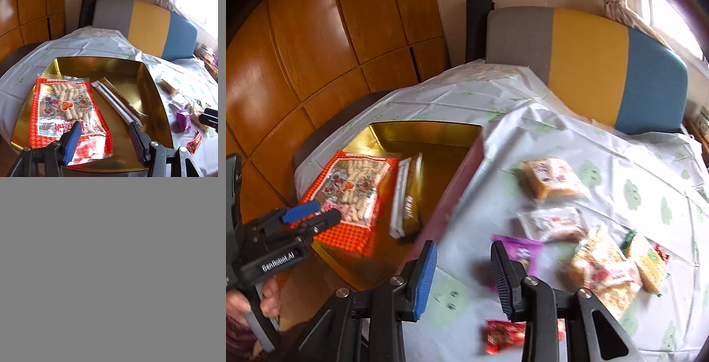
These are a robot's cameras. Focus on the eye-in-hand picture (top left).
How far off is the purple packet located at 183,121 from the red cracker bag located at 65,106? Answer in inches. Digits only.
10.7
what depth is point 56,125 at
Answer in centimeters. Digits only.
14.6
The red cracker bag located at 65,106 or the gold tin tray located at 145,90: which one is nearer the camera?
red cracker bag
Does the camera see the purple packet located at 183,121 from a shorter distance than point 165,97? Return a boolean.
true
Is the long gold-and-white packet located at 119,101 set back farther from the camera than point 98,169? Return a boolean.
true
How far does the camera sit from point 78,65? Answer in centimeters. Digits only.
30.6
